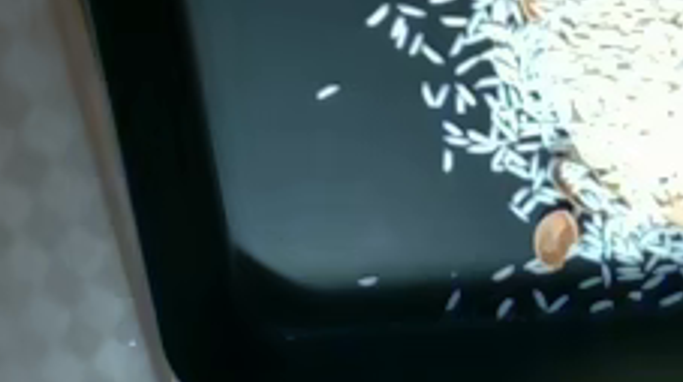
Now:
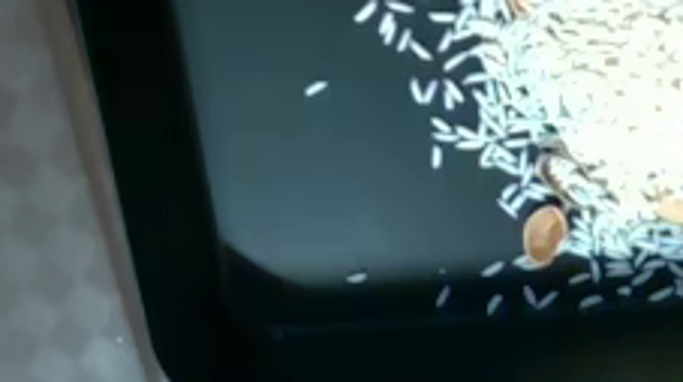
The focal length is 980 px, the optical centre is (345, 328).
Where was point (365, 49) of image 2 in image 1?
[377, 53]
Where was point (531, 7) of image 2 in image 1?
[543, 11]
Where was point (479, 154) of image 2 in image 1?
[491, 158]
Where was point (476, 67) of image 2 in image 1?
[488, 71]
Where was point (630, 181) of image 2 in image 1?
[641, 186]
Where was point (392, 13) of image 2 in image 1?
[404, 17]
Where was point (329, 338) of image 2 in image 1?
[339, 341]
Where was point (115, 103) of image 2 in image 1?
[128, 106]
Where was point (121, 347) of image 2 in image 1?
[133, 350]
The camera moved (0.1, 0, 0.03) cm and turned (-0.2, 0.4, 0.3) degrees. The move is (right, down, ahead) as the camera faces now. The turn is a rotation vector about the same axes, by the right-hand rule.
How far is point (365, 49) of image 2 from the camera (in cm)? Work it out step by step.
Match in image 1: (377, 53)
Lens distortion: small
Without the rotation = (377, 53) rotated by (0.2, -0.4, -0.3) degrees = (369, 49)
Disparity in x = 369 − 365 = 4 px, too small to triangulate
Depth ≈ 24.7 cm
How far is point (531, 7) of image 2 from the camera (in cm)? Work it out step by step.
Match in image 1: (543, 11)
Lens distortion: small
Without the rotation = (543, 11) rotated by (0.2, -0.4, -0.3) degrees = (534, 7)
Disparity in x = 534 − 531 = 3 px, too small to triangulate
Depth ≈ 23.5 cm
